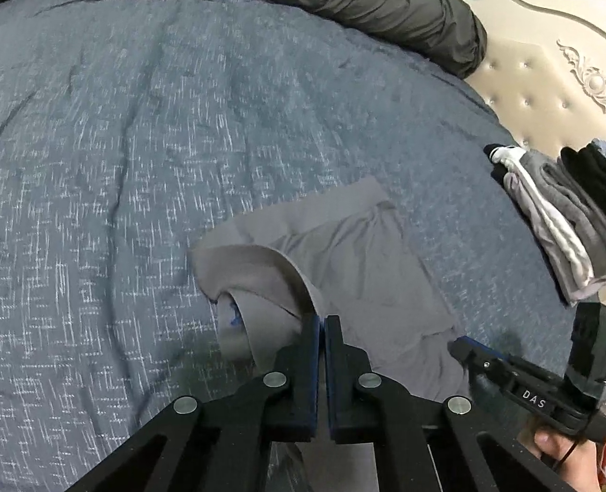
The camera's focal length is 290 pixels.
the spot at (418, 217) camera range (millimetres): 316
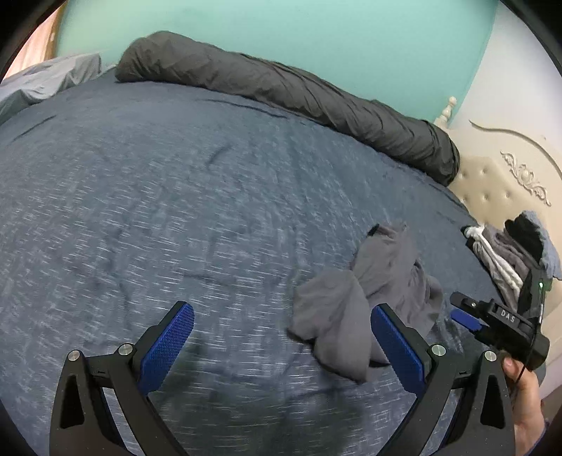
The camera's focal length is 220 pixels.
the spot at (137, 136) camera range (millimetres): 294
